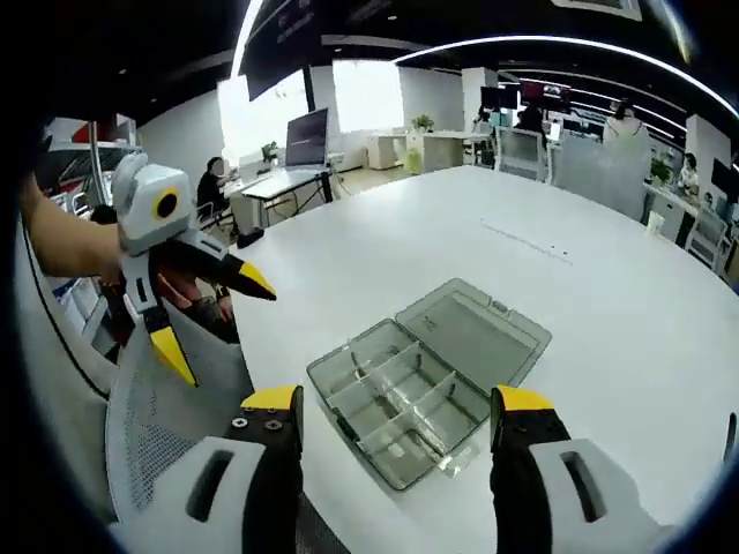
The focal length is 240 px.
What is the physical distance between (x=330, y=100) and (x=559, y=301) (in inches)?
190.01

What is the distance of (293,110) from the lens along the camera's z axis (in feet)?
10.487

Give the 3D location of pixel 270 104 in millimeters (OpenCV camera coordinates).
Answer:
(-1950, -2944, 2916)

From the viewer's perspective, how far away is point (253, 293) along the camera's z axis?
0.215m

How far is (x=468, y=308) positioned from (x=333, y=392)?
20.5 cm

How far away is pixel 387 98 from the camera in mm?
3986

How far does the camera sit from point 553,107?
166.5 cm

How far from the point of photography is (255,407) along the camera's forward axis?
7.8cm

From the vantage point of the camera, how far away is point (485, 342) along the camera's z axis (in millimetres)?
277

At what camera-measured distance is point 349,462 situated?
0.193 meters

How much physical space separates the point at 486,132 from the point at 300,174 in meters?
3.802

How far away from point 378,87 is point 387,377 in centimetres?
534.0

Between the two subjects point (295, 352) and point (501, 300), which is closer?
point (295, 352)

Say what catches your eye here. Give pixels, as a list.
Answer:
- white table [612, 266]
- clear plastic compartment box [398, 404]
- grey mesh chair [162, 427]

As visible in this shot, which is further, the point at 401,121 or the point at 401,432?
the point at 401,121

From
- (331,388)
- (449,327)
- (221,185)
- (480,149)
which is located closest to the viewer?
(331,388)

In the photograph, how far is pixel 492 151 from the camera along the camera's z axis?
3343mm

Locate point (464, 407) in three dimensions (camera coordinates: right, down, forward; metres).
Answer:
(0.080, 0.133, 0.222)
